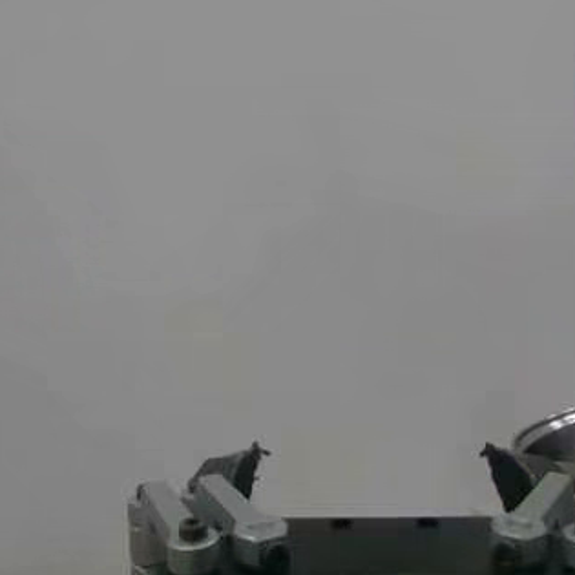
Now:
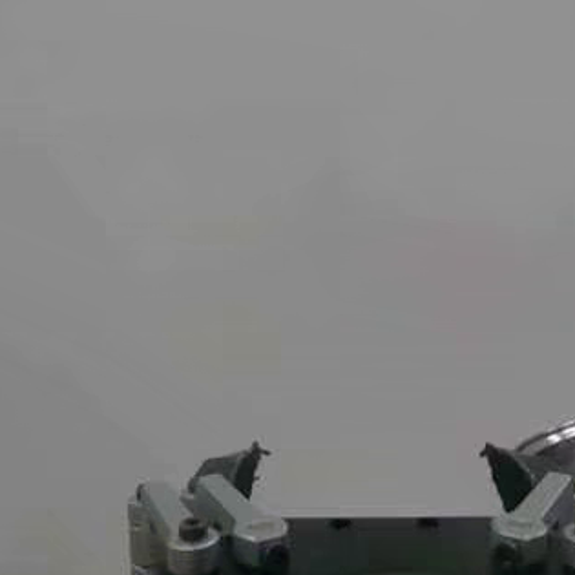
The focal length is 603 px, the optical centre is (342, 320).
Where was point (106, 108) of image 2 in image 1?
[103, 102]
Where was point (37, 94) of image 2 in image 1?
[33, 88]
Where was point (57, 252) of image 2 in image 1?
[56, 247]
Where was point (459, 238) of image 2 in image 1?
[457, 227]
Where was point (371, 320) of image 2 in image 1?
[371, 310]
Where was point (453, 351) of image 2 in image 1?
[453, 340]
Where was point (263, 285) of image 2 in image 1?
[263, 277]
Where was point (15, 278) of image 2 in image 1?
[14, 273]
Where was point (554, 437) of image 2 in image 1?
[555, 423]
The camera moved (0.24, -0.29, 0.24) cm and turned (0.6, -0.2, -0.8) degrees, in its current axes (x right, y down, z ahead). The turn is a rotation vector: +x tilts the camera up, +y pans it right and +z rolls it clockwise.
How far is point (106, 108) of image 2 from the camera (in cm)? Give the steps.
Same point in image 1: (103, 102)
Lens distortion: small
With the camera's turn undone = (103, 102) rotated by (-0.6, 0.2, 0.8) degrees = (109, 106)
Shift in x = 109 − 106 = 3 px, too small to triangulate
Depth ≈ 68.4 cm
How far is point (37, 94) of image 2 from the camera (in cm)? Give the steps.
Same point in image 1: (33, 88)
Lens distortion: small
With the camera's turn undone = (33, 88) rotated by (-0.6, 0.2, 0.8) degrees = (40, 91)
Shift in x = 40 − 37 = 3 px, too small to triangulate
Depth ≈ 68.1 cm
